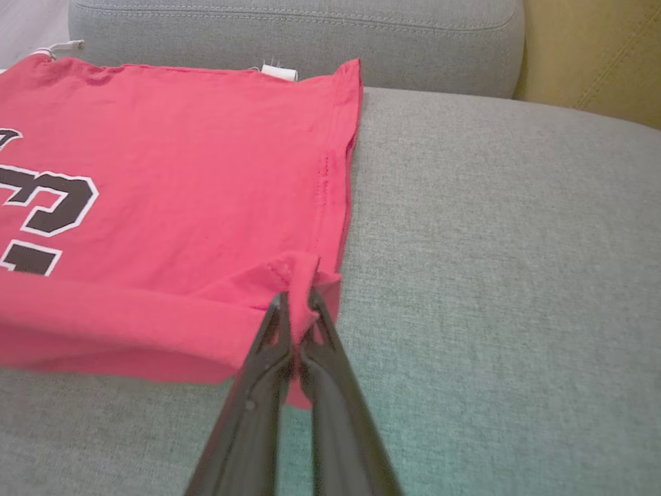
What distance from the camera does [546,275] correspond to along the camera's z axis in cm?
18.2

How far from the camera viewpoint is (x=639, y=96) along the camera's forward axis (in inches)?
13.21

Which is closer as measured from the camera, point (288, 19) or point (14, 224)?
point (14, 224)

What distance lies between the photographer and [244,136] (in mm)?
216

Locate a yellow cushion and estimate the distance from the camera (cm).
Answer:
[630, 62], 32.2 cm

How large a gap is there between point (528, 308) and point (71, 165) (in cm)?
26.1

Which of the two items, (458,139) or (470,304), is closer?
(470,304)

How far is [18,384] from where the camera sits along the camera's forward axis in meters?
0.126

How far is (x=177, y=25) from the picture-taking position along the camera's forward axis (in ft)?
1.219

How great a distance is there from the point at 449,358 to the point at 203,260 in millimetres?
123

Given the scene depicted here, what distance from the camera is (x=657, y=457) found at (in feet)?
0.471

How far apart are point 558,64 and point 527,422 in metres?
0.382

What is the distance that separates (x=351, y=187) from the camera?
0.200 m

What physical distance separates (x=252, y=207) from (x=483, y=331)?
129mm

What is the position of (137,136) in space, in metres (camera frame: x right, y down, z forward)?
(-0.123, -0.072, 0.209)

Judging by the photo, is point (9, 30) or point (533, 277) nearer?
point (533, 277)

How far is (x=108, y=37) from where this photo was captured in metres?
0.379

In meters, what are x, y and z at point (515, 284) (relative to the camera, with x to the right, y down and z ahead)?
(0.091, 0.019, 0.177)

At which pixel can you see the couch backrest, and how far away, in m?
(292, 35), 0.372 m
